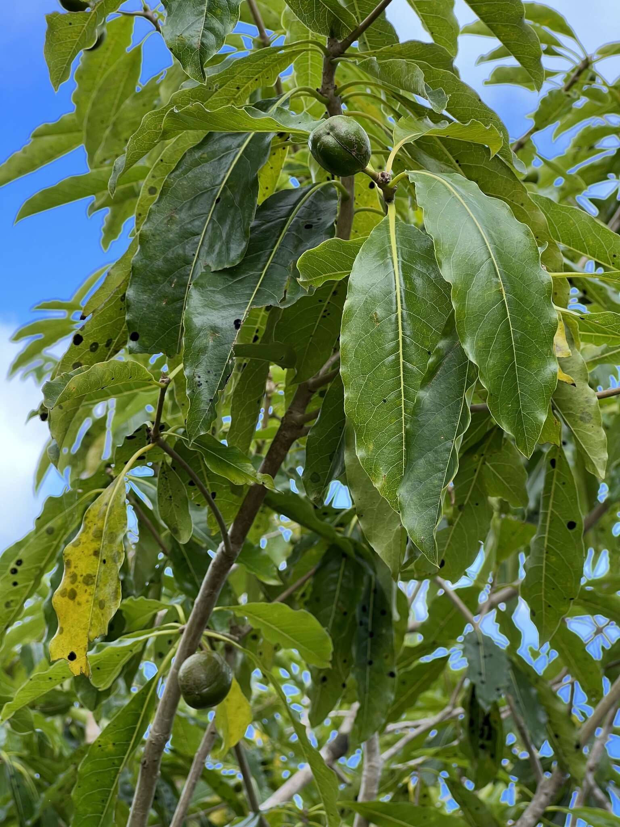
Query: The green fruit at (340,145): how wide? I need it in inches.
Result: roughly 1.3 in
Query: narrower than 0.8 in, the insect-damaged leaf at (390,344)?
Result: no
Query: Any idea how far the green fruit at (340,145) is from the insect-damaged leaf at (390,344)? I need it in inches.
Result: roughly 4.9 in
